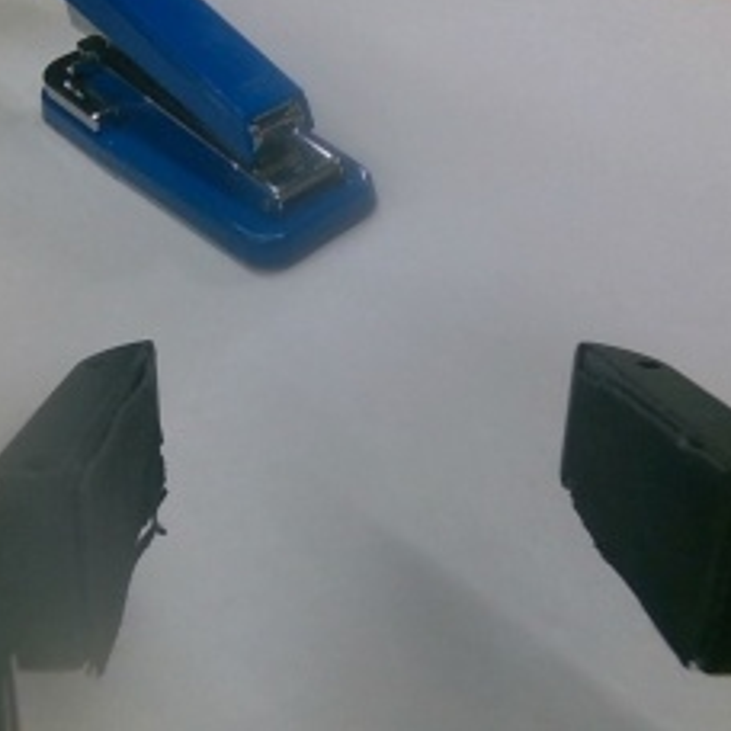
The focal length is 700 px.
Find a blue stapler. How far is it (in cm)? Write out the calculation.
Pixel: (168, 97)
Edge pixels: (125, 178), (247, 42)
Apparent size = sqrt((247 - 125)**2 + (178 - 42)**2) = 183 px
Actual size ~ 5.9 cm
Distance = focal length * actual size / apparent size = 700 * 5.9 / 183 = 22.6 cm
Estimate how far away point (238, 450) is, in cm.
16.3
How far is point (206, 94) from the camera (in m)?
0.194
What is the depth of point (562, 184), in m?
0.220
